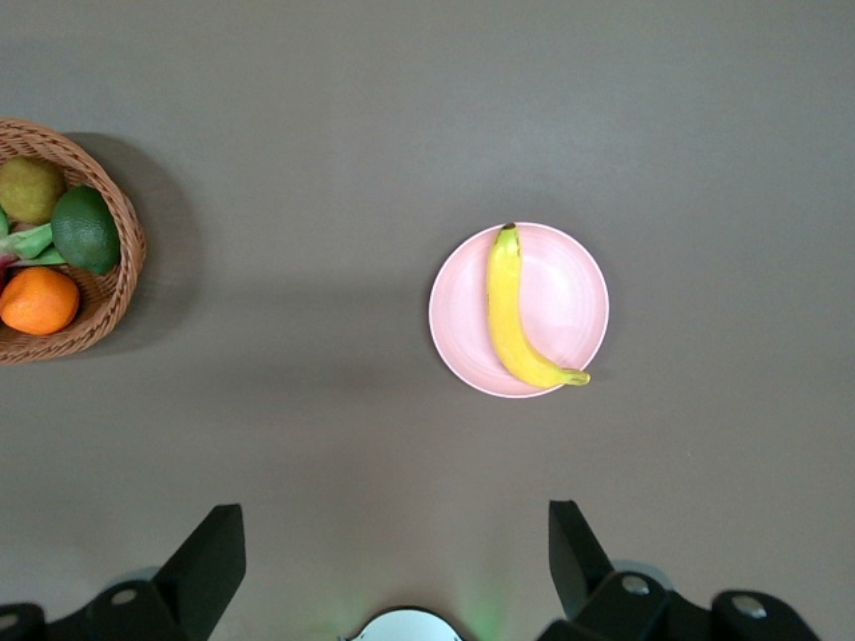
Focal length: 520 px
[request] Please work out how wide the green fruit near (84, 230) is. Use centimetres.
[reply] roughly 6.2 centimetres
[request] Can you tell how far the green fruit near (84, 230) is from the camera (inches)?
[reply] Approximately 20.5 inches.
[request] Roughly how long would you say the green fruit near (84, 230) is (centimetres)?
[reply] That's around 8.8 centimetres.
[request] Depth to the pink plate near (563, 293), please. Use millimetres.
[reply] Its depth is about 590 millimetres.
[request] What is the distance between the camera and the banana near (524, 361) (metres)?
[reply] Somewhere near 0.582 metres.
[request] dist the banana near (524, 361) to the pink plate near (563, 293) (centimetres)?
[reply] The distance is about 9.0 centimetres.
